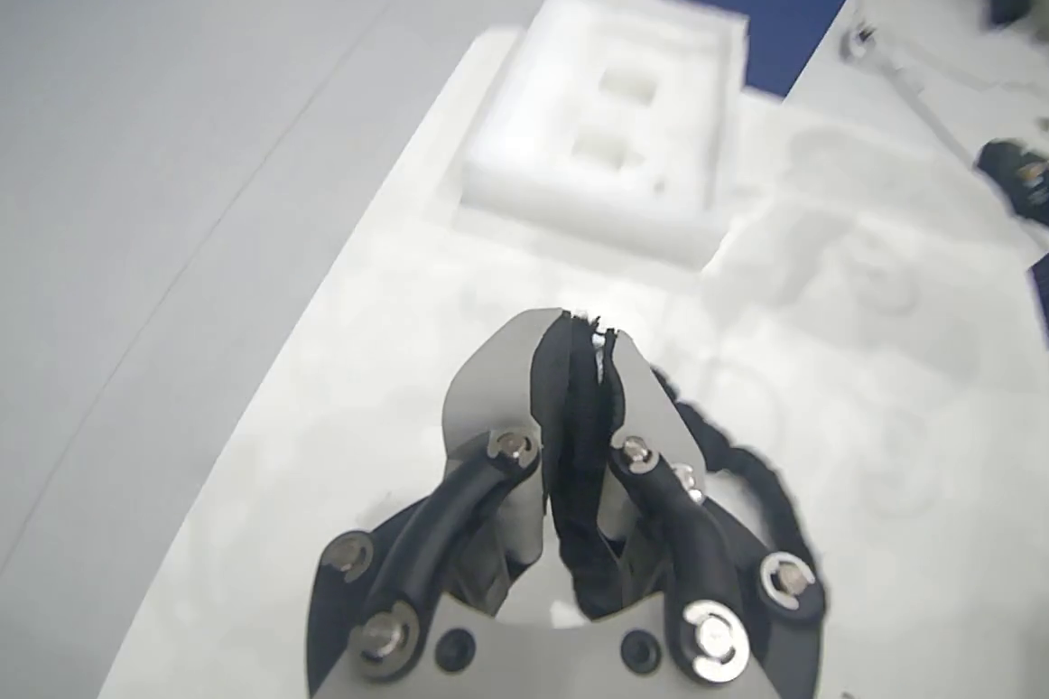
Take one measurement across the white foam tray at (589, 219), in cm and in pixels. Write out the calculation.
True size ≈ 19.3 cm
Edges: (504, 84), (730, 148)
Size in the image = √((730 − 504)² + (148 − 84)²) = 235 px
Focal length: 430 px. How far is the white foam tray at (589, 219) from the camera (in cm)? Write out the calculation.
Distance = focal length × true size ÷ size in the image = 430 × 19.3 ÷ 235 = 35.3 cm
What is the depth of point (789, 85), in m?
1.062
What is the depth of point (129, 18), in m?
1.408
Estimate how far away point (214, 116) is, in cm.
125.0
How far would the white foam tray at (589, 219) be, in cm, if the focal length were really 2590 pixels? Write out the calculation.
Distance = focal length × true size ÷ size in the image = 2590 × 19.3 ÷ 235 = 212.7 cm
